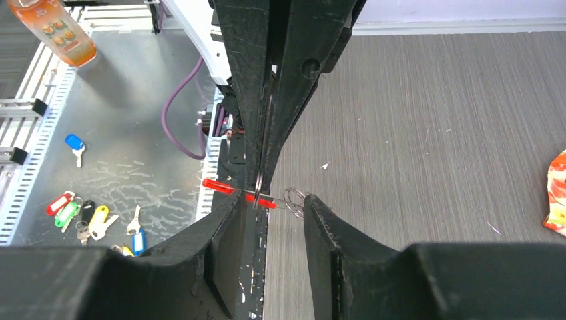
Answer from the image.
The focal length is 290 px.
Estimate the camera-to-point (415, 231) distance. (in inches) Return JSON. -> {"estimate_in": 18.7}
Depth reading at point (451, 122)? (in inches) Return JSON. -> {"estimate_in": 21.6}
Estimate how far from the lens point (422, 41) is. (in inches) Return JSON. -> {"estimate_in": 24.7}
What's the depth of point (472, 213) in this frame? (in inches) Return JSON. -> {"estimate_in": 18.9}
